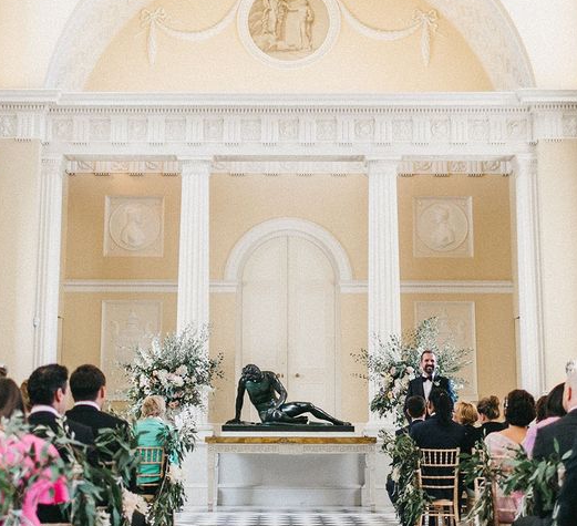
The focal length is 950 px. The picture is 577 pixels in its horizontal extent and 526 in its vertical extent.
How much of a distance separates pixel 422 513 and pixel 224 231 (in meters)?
11.0

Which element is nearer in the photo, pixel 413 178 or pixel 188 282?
pixel 188 282

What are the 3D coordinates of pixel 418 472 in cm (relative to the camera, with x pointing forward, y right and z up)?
(936, 127, -205)

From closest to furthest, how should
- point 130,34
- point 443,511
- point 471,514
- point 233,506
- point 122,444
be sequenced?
point 122,444 → point 471,514 → point 443,511 → point 233,506 → point 130,34

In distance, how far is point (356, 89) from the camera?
56.9ft

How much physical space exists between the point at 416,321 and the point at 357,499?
586 cm

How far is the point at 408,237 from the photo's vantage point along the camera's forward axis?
774 inches

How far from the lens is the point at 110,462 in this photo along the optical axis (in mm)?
5618

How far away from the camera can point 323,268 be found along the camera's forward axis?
19.4 metres

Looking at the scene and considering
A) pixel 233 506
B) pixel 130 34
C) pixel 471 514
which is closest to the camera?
pixel 471 514

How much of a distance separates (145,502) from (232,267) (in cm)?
1216

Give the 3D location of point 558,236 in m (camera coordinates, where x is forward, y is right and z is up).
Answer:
(15.51, 4.42, 0.44)

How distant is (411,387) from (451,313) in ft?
22.8

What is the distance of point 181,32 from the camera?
1752cm

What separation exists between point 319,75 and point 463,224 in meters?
4.64

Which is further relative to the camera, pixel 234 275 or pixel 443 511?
pixel 234 275

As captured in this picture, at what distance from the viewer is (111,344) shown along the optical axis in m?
19.2

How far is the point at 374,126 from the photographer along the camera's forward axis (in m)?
16.3

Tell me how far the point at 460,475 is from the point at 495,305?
10259 millimetres

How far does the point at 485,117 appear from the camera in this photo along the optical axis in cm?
1626

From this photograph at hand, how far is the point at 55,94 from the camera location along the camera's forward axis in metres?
15.6

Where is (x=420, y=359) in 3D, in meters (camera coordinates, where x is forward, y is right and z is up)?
(13.30, 1.84, -1.35)

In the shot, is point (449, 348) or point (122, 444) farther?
point (449, 348)
